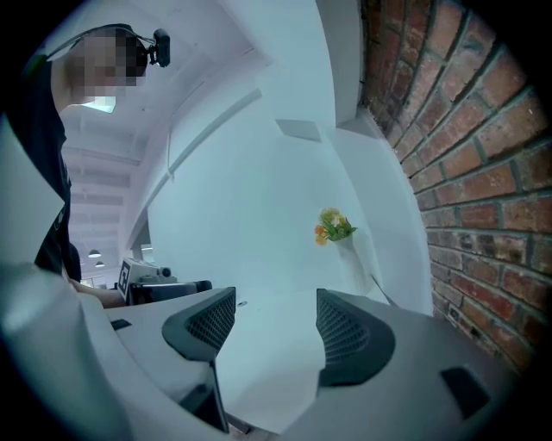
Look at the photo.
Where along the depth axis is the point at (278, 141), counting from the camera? 0.700 m
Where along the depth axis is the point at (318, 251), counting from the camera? 0.618 m
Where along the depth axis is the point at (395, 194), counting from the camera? 0.351 m
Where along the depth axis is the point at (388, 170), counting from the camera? 0.357 m
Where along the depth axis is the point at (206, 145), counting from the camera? 0.959 m
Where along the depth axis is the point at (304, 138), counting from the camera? 0.628 m
